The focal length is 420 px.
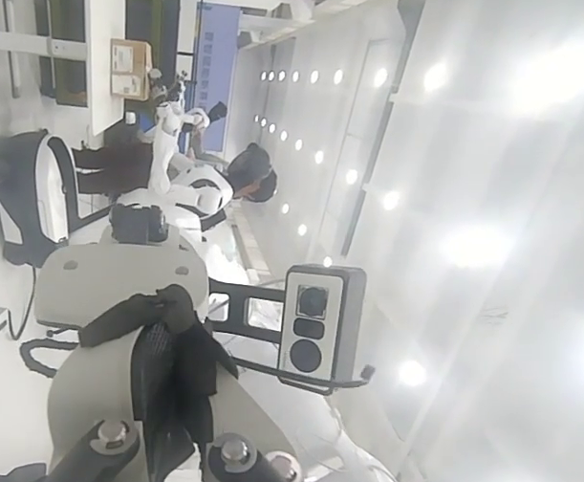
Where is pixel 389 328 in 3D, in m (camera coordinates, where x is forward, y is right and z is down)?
(5.546, 1.122, 1.133)

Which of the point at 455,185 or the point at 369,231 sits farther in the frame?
the point at 369,231

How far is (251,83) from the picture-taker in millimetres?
7072

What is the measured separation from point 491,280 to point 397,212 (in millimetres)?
1410

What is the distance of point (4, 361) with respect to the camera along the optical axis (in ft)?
6.74

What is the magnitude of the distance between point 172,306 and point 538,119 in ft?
17.01

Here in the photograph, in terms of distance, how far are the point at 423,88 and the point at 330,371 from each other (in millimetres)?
5874

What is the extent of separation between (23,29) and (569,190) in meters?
4.31

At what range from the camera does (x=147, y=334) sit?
0.363ft

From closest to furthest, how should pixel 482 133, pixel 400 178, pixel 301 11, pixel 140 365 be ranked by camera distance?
1. pixel 140 365
2. pixel 482 133
3. pixel 400 178
4. pixel 301 11

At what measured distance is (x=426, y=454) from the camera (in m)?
4.82

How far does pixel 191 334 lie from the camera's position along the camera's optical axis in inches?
4.85

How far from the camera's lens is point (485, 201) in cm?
494.4

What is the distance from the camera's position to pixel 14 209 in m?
1.96

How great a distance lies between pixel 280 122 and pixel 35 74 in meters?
4.97

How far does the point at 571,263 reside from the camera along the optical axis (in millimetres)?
4301

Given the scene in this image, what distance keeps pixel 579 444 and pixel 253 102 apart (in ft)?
18.84

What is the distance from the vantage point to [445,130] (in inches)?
213.91

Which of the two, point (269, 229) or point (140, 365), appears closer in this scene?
point (140, 365)

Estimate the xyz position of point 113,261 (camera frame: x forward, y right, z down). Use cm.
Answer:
(14.5, -6.4, 0.7)

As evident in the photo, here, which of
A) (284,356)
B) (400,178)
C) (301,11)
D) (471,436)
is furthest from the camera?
(301,11)

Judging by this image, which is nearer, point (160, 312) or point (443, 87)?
point (160, 312)

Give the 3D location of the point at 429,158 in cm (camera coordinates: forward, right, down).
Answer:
(552.3, 137.4, -77.8)
